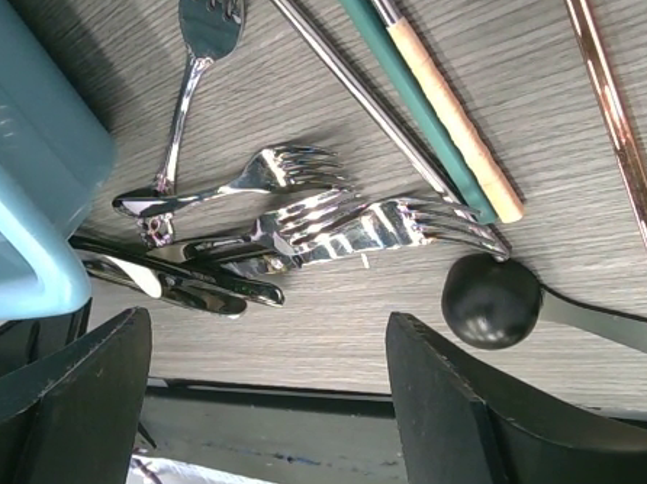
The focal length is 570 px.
1. What is the depth gap between the gripper fingertips and the black spoon at pixel 495,300, along the approach direction only?
A. 6.8 cm
B. 4.0 cm
B
2. Work out how far left or right the fork at pixel 282,167 is from the claw. Measure in centimeters.
right 0.5 cm
3. Compute the lateral displacement of the black spoon at pixel 495,300 from the center of the fingertips.
A. left 8.5 cm
B. right 8.5 cm
B
4. Give the along-axis distance from the fingertip plane to the fork at pixel 282,167.
A. 9.9 cm
B. 3.8 cm
C. 15.8 cm
D. 6.1 cm
A
